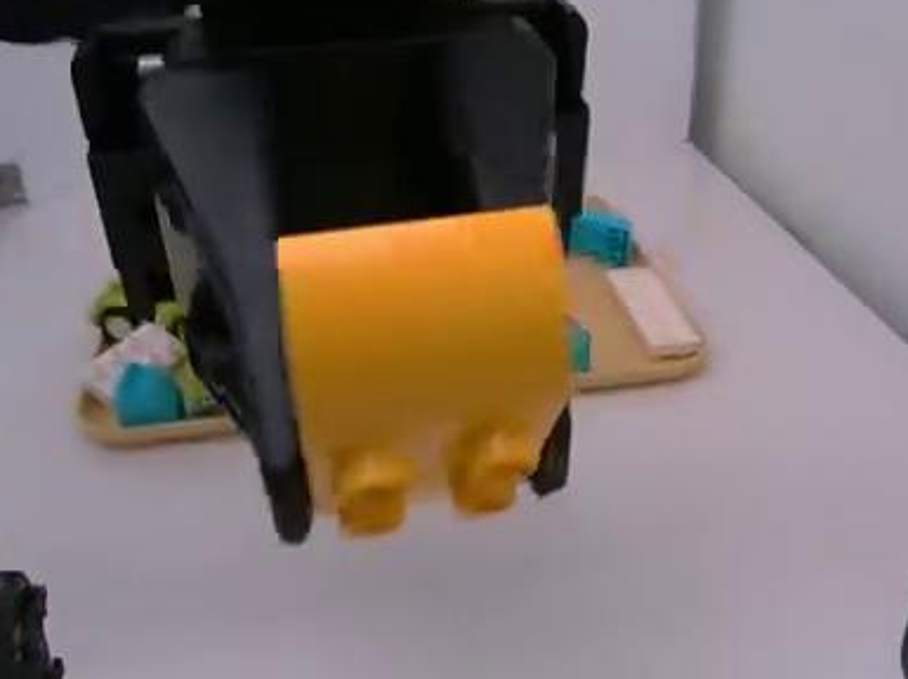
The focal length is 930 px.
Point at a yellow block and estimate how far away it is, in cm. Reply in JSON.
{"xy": [423, 326], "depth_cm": 9.8}
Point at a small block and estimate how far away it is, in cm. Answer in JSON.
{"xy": [663, 326], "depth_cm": 57.5}
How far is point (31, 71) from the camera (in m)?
0.784
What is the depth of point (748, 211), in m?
0.763
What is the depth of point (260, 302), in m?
0.132
